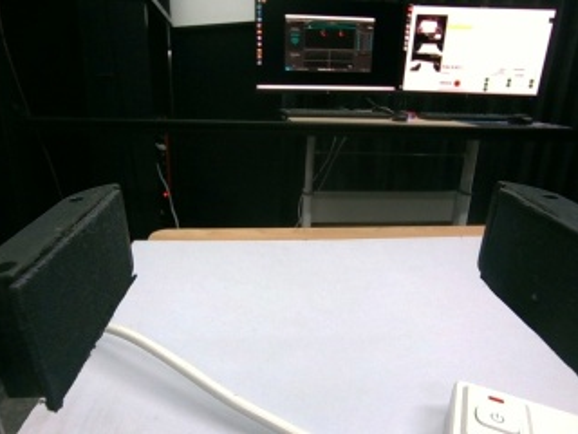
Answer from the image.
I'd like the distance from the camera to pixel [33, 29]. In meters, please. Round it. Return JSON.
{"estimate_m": 1.1}
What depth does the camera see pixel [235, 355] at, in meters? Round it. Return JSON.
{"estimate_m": 0.3}
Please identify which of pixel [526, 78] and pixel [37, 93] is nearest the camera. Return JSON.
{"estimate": "pixel [37, 93]"}
